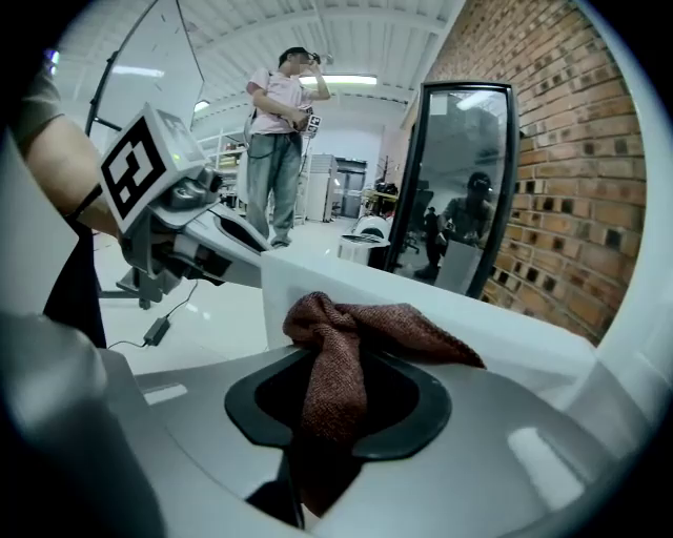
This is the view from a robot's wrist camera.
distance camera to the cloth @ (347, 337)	9.0 cm
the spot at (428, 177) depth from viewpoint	50.0 cm
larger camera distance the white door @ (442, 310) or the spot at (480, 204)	The spot at (480, 204)
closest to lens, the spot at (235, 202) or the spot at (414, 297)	The spot at (414, 297)
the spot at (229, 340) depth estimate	43.9 cm
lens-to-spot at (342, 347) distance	8.2 cm
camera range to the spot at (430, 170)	48.9 cm
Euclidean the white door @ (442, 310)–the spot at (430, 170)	61.1 cm
